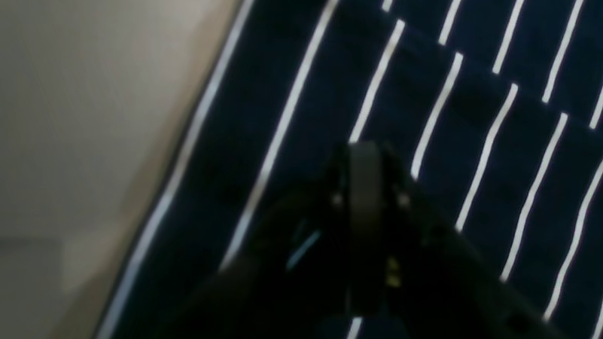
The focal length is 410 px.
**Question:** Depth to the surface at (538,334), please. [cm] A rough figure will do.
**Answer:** 5 centimetres.

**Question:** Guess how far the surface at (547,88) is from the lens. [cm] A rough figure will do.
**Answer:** 16 centimetres.

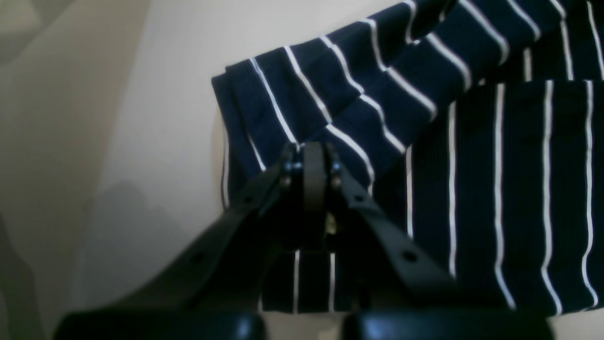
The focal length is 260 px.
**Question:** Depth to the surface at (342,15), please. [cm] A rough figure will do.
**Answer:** 18 centimetres.

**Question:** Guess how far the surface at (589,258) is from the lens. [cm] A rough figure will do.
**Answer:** 15 centimetres.

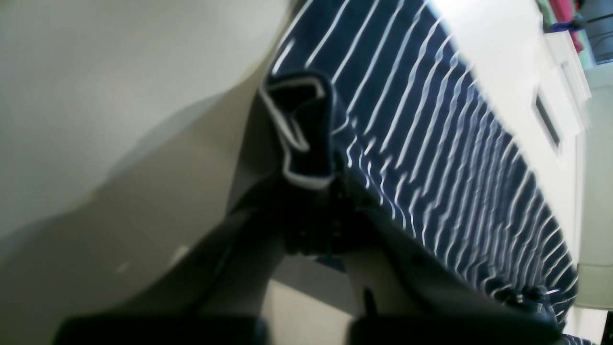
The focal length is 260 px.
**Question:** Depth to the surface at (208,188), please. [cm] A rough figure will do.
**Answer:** 16 centimetres.

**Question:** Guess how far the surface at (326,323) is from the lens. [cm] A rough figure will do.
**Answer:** 20 centimetres.

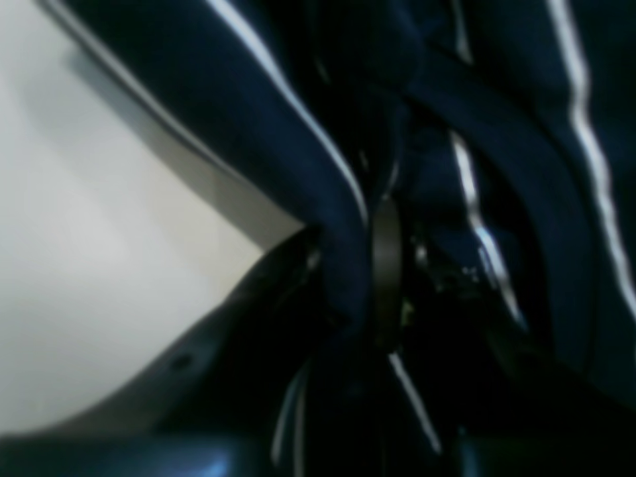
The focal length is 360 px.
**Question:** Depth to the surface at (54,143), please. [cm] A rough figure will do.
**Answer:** 12 centimetres.

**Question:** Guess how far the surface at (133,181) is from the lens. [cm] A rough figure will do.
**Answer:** 12 centimetres.

